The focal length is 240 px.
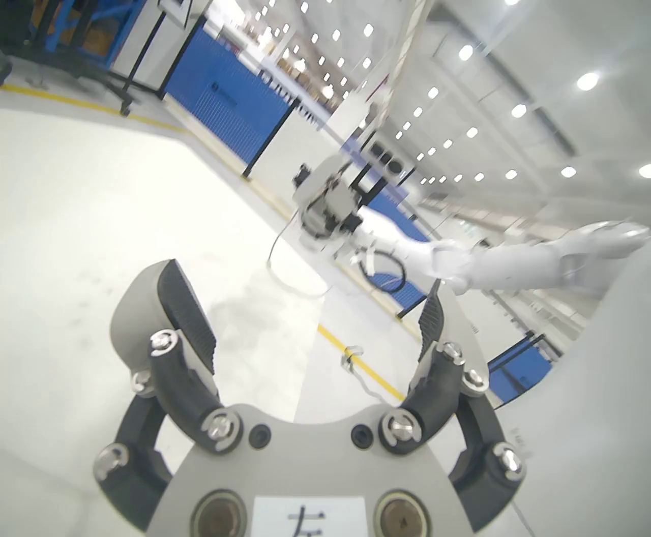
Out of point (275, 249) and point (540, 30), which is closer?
point (275, 249)

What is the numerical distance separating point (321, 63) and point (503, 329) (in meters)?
6.701

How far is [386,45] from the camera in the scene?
15.387 feet

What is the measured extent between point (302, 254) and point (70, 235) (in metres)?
2.490

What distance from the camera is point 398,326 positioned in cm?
349.6

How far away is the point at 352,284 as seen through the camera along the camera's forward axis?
319.6 centimetres

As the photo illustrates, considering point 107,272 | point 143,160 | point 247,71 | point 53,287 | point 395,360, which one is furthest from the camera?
point 247,71

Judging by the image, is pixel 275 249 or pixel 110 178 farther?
pixel 275 249

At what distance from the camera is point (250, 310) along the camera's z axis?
0.405 meters

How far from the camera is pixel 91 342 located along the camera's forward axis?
0.208 metres

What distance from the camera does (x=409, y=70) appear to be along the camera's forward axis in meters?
5.014

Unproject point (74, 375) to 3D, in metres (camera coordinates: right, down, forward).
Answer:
(-0.197, 0.087, 0.183)

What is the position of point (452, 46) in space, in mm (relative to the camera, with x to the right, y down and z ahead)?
(2332, -3780, 3830)

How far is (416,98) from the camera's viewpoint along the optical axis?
554.9cm

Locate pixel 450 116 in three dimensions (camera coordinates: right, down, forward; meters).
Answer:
(3.007, -3.409, 5.239)

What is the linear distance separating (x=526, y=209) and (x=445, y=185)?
1992mm

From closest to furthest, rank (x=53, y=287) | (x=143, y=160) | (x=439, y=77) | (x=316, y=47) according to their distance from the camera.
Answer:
(x=53, y=287), (x=143, y=160), (x=439, y=77), (x=316, y=47)

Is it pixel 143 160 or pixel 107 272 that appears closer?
pixel 107 272

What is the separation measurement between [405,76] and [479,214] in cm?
365.1

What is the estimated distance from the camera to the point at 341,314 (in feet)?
7.565

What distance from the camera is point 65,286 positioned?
22.0cm

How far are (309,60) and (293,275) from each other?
7069mm

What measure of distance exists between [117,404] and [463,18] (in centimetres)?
545.5
